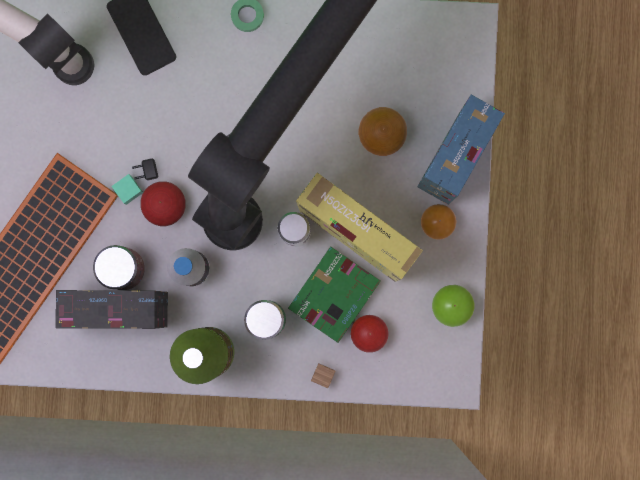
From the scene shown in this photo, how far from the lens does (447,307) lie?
2603mm

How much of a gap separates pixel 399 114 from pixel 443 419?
3.193 feet

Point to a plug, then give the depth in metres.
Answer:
(147, 169), 2.666 metres

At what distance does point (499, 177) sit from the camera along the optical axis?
3.400m

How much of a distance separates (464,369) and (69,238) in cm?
72.1

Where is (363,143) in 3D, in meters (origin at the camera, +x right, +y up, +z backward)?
(0.075, 0.165, -2.632)

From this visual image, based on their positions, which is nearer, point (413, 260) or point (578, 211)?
point (413, 260)

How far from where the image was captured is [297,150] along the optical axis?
2.683m

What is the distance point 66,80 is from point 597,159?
1.292 m

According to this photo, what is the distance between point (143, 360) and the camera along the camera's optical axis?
2669 millimetres

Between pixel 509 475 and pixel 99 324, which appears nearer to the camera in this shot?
pixel 99 324

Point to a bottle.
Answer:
[188, 267]

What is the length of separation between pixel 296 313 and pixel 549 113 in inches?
40.27

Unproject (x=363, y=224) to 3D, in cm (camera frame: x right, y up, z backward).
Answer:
(6.8, 2.4, -240.2)

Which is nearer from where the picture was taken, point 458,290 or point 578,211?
point 458,290

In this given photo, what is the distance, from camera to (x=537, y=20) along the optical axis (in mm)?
3415

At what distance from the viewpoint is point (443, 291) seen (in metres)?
2.616

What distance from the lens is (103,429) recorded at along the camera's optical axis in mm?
3166

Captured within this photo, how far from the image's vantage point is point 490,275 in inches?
133.50
